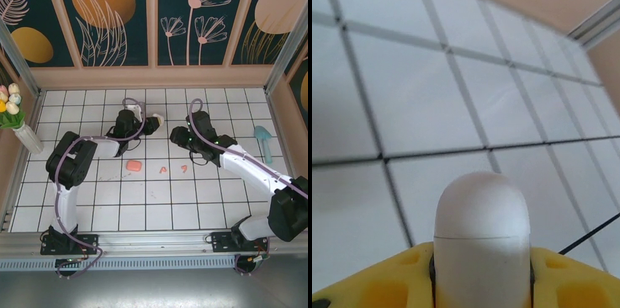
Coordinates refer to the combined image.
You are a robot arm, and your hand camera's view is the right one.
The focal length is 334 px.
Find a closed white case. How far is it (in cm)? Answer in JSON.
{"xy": [481, 246], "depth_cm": 6.5}
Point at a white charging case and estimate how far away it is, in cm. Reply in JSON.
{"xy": [481, 220], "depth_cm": 6.7}
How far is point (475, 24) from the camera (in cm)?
36.2
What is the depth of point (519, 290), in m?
0.067
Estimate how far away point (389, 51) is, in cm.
24.5
